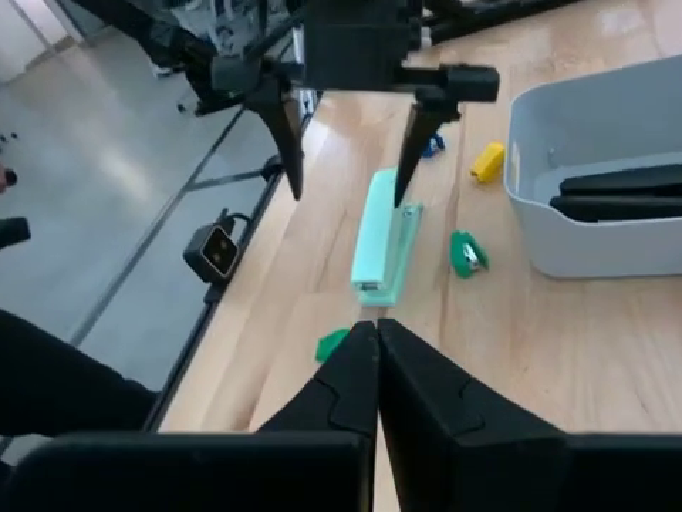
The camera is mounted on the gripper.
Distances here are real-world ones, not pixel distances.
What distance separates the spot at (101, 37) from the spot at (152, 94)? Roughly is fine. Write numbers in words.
one hundred seventy centimetres

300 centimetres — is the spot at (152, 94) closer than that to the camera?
no

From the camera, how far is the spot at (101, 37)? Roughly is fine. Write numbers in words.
five hundred twenty-six centimetres

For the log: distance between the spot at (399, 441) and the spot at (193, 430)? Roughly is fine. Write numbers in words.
thirty-three centimetres

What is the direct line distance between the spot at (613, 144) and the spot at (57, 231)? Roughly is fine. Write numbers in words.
three hundred forty-one centimetres

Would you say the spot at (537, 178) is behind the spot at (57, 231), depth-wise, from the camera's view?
no

